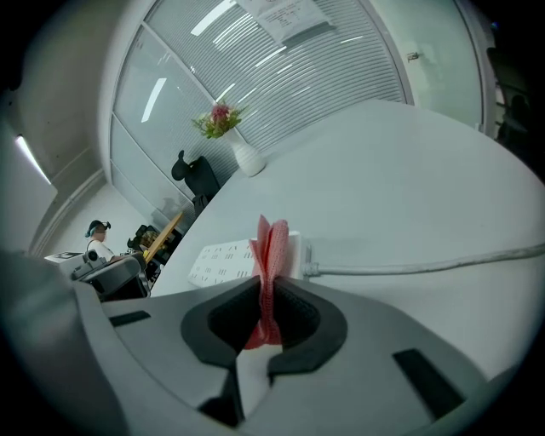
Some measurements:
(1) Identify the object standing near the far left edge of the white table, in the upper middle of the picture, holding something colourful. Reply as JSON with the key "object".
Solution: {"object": "vase of flowers"}
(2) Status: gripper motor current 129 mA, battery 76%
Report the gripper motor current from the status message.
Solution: 129 mA
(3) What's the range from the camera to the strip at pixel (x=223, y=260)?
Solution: about 189 mm
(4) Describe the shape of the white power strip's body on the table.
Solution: A long rectangular block
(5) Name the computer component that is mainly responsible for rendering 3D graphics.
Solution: The graphics card (GPU)
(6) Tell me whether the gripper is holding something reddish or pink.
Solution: Yes, a reddish-pink piece of cloth is between the gripper's jaws.
